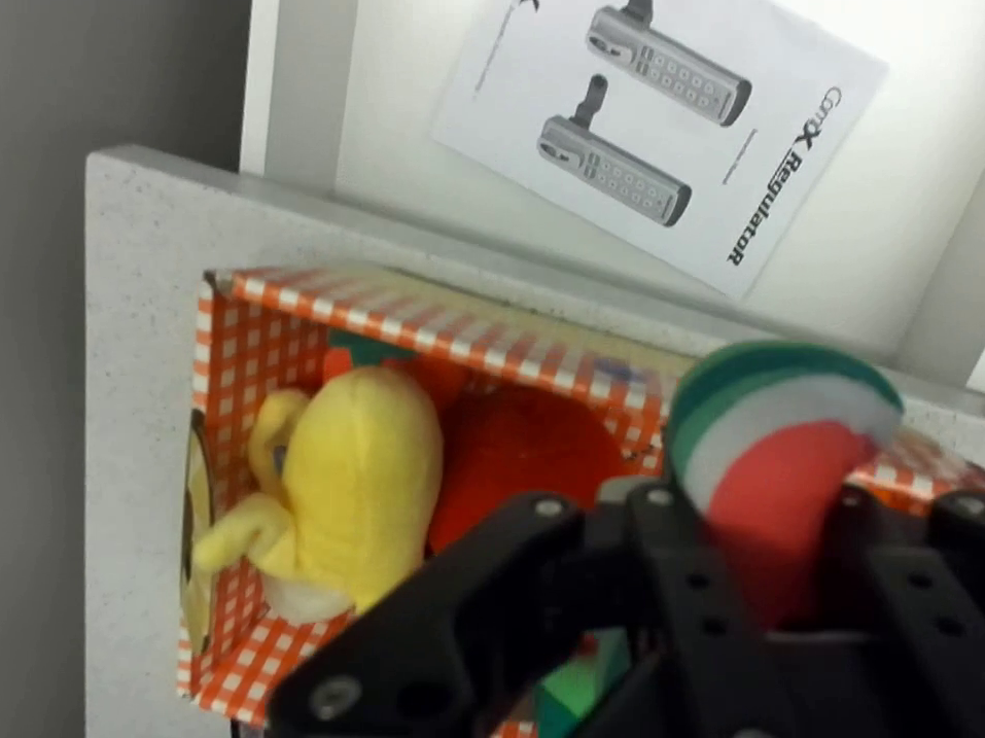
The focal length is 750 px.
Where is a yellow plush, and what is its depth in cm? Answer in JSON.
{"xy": [329, 528], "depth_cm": 24.2}
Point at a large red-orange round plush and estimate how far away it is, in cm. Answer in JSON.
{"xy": [531, 443], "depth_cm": 27.5}
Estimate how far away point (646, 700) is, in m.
0.09
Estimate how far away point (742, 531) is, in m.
0.13
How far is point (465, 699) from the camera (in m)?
0.09
